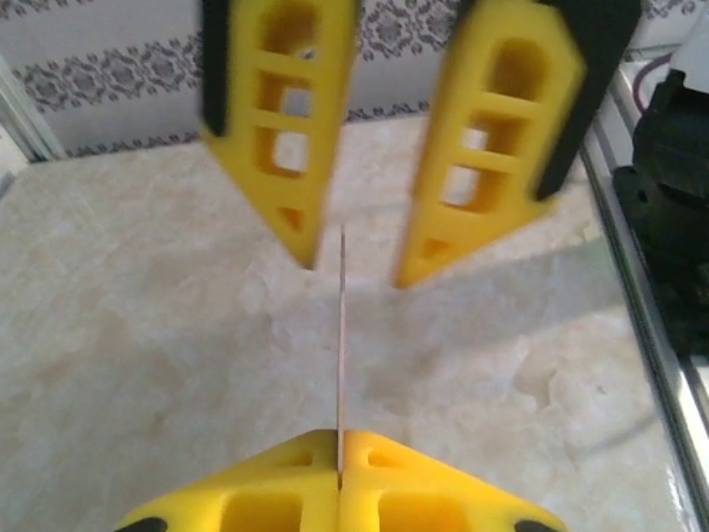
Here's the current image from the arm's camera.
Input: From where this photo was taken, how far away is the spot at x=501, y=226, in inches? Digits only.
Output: 4.5
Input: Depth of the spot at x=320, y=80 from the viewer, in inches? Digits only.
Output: 4.0
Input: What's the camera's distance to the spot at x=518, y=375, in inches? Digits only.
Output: 15.9
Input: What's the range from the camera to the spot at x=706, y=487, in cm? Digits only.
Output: 33.1
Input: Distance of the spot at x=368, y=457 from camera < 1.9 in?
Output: no
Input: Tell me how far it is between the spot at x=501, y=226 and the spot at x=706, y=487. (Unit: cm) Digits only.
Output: 31.1
